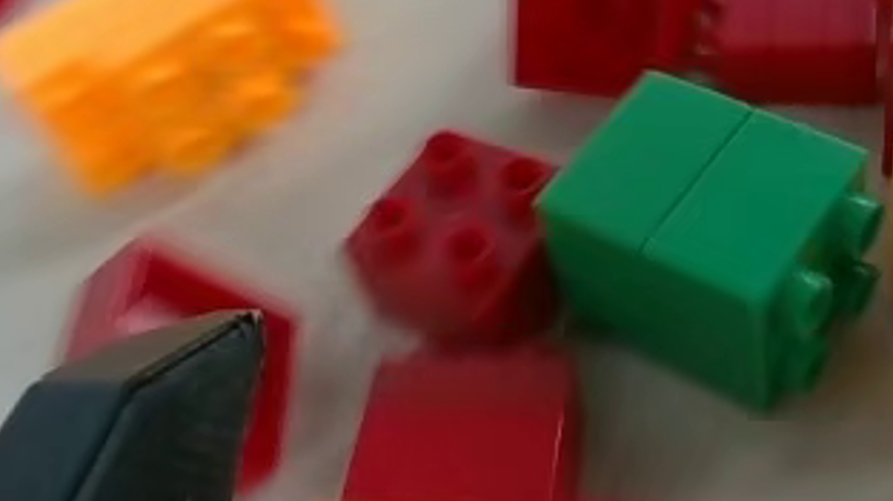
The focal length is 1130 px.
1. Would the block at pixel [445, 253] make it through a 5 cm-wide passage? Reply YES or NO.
YES.
